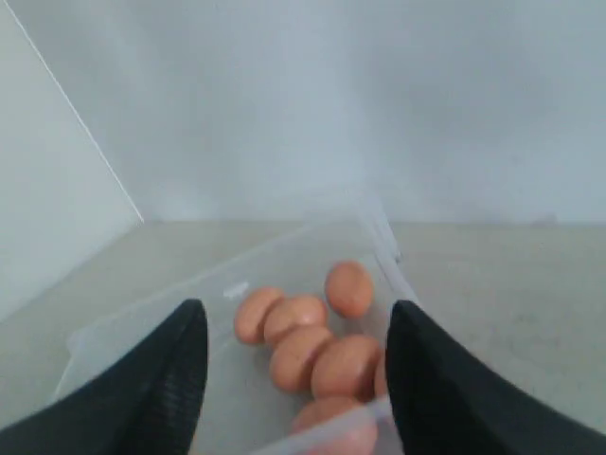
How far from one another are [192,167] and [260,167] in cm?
15.9

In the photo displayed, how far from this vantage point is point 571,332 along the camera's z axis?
318 millimetres

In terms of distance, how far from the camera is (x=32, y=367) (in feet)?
2.076

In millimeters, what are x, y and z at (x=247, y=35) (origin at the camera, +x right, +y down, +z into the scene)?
(-59, -191, 515)

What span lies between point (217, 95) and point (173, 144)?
0.170 meters

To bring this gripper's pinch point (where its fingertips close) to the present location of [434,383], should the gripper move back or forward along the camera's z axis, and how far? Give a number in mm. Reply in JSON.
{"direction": "back", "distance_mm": 34}

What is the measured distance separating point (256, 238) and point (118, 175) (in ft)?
1.316

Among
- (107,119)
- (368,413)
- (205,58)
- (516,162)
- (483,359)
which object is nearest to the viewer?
(368,413)

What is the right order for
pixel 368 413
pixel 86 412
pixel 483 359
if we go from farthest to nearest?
1. pixel 483 359
2. pixel 368 413
3. pixel 86 412

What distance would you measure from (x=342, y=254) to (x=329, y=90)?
173 mm

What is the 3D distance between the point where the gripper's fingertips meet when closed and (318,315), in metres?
0.275

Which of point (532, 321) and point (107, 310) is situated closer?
point (532, 321)

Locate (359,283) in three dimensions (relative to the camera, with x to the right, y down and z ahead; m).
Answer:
(0.048, 0.062, 0.390)

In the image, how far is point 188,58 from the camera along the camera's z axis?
59.7 cm

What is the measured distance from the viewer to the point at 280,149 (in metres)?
0.597

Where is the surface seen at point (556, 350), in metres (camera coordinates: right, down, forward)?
(0.168, 0.093, 0.311)

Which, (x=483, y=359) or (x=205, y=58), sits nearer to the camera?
(x=483, y=359)

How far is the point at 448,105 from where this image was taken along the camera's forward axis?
16.68 inches

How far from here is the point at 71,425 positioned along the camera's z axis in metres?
0.066

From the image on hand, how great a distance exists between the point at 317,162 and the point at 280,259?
5.80 inches

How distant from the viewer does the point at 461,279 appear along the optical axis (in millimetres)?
410

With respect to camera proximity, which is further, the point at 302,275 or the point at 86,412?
the point at 302,275

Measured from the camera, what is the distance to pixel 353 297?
38.6 centimetres

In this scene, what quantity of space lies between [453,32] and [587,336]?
247mm

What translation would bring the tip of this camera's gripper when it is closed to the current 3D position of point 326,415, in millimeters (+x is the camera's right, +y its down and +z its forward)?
(15, 91, 159)

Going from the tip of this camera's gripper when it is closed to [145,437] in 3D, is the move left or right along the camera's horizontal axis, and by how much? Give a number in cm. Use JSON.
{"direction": "left", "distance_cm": 2.4}

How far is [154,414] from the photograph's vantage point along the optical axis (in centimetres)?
7.9
